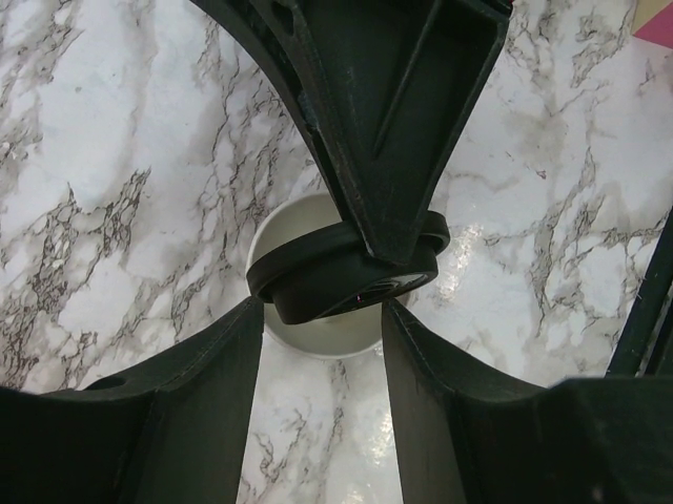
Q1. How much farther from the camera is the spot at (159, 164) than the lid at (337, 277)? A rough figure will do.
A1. The spot at (159, 164) is 16 cm farther back.

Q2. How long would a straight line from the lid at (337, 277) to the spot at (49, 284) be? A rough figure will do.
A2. Roughly 25 cm.

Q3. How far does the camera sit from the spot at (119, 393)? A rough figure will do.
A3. About 7 cm.

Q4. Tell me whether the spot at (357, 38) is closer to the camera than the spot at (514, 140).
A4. Yes

